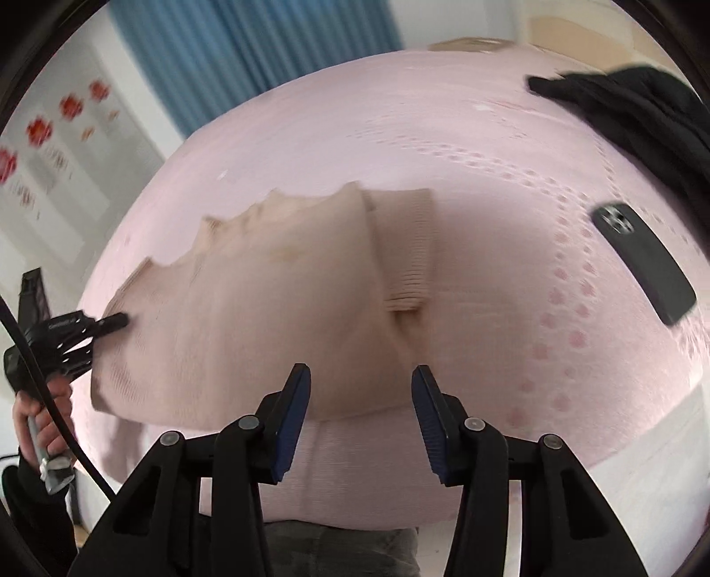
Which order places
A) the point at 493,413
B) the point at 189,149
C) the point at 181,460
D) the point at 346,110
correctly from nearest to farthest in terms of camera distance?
the point at 181,460 < the point at 493,413 < the point at 346,110 < the point at 189,149

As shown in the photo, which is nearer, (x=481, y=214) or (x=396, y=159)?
(x=481, y=214)

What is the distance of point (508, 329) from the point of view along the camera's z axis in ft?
0.542

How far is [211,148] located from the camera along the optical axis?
2.286 ft

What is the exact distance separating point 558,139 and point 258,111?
981 millimetres

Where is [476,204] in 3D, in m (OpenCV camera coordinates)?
(0.113, -0.095, 0.235)

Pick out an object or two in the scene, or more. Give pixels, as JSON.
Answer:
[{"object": "dark phone", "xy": [644, 261]}, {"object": "sweater", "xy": [266, 301]}]

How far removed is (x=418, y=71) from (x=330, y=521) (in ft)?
3.191

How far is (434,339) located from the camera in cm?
17.8

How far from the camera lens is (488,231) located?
214mm

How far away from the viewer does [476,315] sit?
17.8cm

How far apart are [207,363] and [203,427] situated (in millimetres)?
49

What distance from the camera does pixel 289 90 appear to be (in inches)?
34.79

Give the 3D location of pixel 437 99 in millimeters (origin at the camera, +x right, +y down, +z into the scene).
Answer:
(155, -402, 416)

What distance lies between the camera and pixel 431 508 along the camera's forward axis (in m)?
0.122

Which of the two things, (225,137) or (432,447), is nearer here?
(432,447)

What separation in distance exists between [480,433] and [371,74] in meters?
1.008

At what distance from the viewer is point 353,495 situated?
0.450ft
